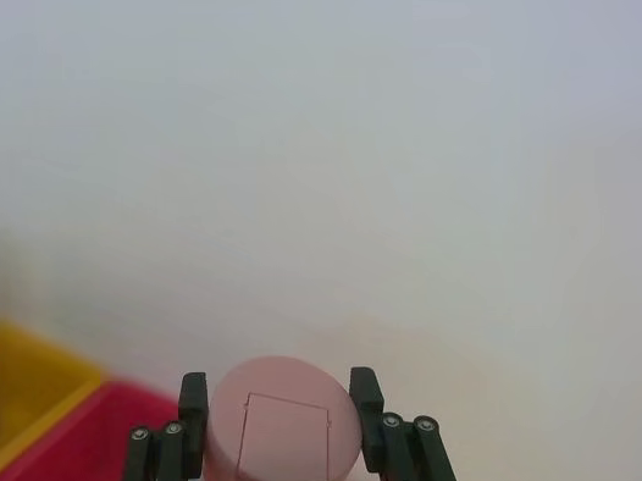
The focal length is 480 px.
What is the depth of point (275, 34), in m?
0.239
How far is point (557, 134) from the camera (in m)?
0.203
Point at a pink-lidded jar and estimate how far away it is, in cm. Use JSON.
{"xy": [276, 421], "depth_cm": 13.7}
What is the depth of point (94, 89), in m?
0.299
